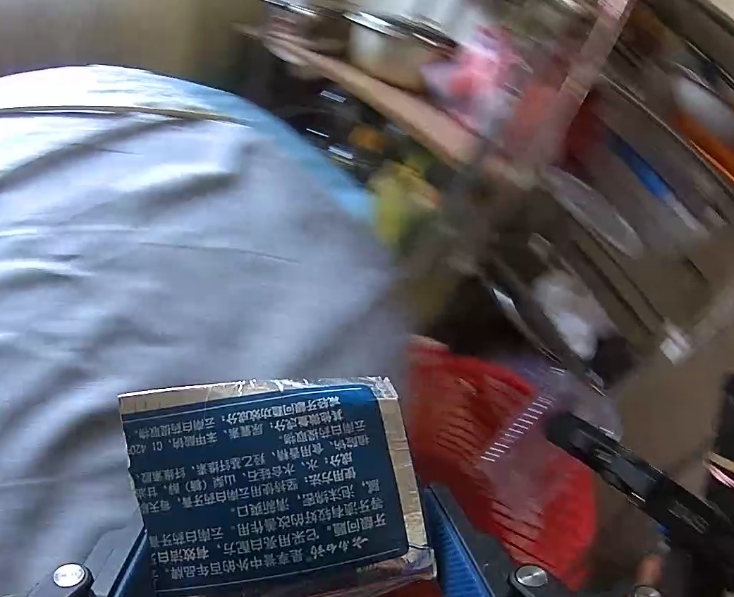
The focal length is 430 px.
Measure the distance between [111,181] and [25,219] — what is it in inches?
3.13

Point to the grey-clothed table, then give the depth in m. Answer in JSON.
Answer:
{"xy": [71, 248], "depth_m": 0.249}

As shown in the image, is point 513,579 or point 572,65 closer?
point 513,579

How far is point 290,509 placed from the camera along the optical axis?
8.0 centimetres

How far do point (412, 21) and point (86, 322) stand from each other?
77.1cm

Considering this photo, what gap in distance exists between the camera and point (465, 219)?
0.649 meters

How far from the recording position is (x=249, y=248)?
295 mm

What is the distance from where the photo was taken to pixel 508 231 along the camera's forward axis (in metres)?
0.692

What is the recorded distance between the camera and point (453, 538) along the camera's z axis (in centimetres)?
8.3

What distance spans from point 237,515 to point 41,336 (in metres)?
0.204

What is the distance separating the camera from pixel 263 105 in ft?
3.377

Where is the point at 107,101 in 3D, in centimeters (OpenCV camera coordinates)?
(-28.4, -24.8, 40.5)

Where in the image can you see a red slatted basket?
(451, 423)

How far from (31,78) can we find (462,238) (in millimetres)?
706

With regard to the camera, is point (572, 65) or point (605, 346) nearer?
point (572, 65)

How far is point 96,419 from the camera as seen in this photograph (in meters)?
0.181

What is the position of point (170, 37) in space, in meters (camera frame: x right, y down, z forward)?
(-0.610, -0.941, 1.196)

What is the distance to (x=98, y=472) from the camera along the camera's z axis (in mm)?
164

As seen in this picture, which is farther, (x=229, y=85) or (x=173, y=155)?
(x=229, y=85)
